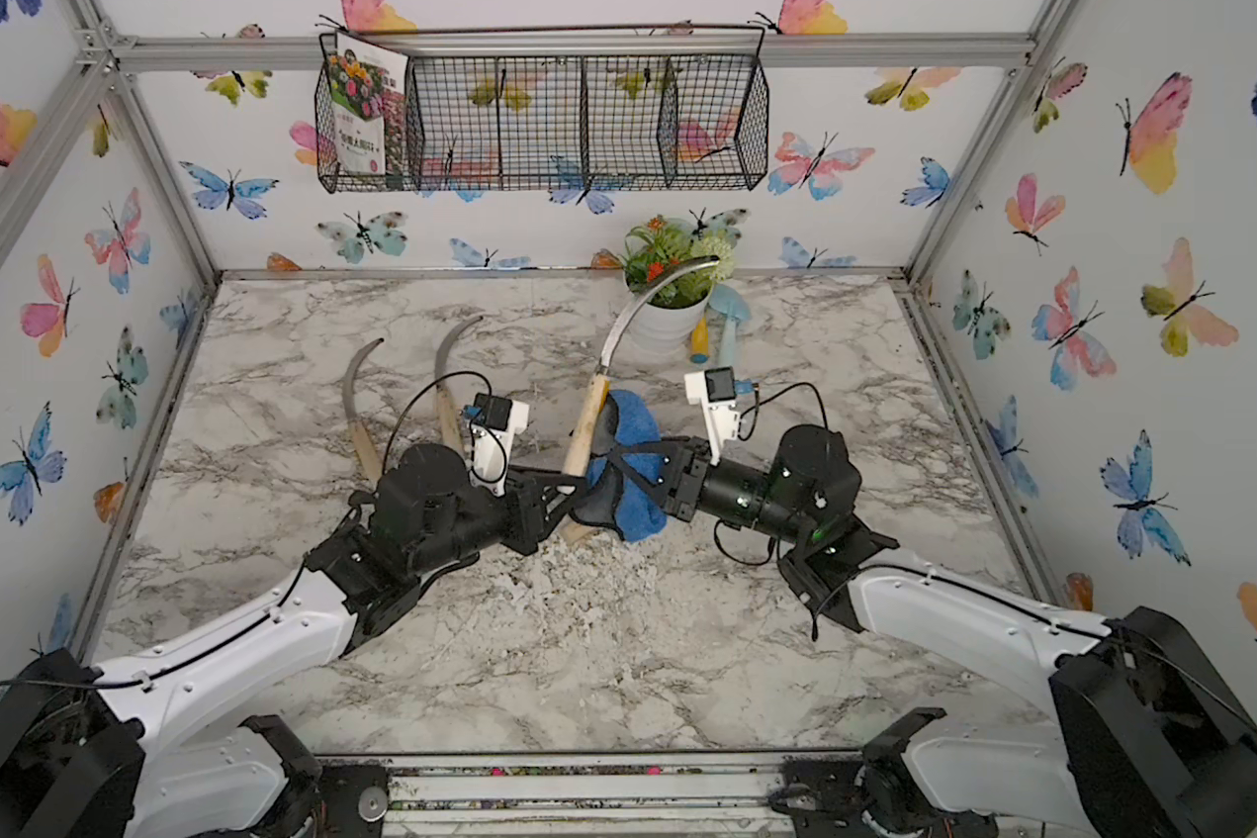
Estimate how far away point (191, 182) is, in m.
1.127
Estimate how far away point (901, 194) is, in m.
1.160
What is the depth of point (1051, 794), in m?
0.504
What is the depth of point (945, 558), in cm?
92.8
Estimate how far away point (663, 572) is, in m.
0.916
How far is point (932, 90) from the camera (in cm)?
102.0
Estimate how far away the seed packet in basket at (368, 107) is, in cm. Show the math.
True span ≈ 15.5 cm
Edge pixels: (368, 41), (368, 173)
Span in pixels = 173 - 41 = 132 px
Focal length ≈ 750 px
Distance from the camera = focal length * true span / span in pixels = 750 * 15.5 / 132 = 88.1 cm
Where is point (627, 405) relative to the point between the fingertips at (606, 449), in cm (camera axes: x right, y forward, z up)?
2.1, 0.1, 4.5
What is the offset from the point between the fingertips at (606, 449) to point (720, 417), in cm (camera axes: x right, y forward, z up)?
10.5, -4.1, 3.7
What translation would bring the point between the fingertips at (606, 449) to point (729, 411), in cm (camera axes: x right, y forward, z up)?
11.4, -4.2, 4.3
